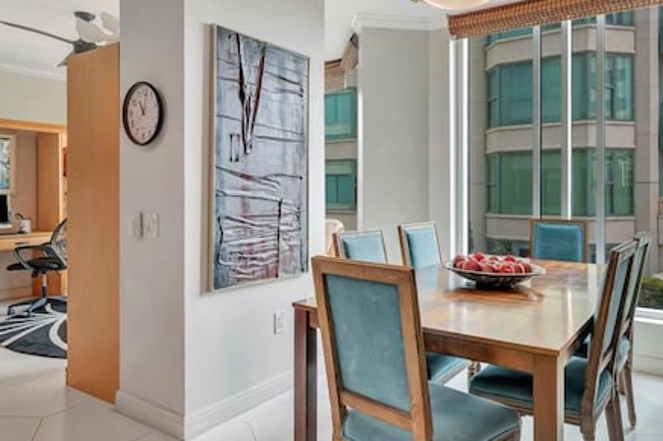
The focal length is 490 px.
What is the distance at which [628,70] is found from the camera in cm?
322

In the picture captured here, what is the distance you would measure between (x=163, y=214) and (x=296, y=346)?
1037 millimetres

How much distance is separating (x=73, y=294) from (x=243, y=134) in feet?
5.10

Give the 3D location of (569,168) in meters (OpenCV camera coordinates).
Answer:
(1.80, -0.39, 3.49)

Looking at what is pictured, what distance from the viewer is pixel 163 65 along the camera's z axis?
2.53 meters

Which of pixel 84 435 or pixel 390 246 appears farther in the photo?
pixel 390 246

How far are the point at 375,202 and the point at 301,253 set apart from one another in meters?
1.23

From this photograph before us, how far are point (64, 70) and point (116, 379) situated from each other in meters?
4.30

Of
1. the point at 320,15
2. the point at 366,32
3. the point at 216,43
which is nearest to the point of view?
the point at 216,43

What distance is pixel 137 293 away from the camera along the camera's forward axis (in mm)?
2728

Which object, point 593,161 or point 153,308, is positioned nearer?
point 153,308

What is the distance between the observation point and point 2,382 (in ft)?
11.1

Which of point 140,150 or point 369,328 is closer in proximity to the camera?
point 369,328

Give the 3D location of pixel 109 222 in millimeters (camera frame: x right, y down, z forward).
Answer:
(-1228, 2, 2940)

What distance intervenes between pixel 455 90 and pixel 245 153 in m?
2.15

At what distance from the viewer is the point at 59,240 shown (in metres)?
5.07

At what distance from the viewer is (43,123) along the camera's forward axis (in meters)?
5.86

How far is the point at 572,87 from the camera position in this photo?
3.45 metres

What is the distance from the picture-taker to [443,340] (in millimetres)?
1582

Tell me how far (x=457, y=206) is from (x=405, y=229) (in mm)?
1266

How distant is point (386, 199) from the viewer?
4075 millimetres

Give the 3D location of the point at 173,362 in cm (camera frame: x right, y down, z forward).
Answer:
(-75, 69, 254)

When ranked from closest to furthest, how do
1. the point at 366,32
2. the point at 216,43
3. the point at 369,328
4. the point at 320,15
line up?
the point at 369,328 < the point at 216,43 < the point at 320,15 < the point at 366,32
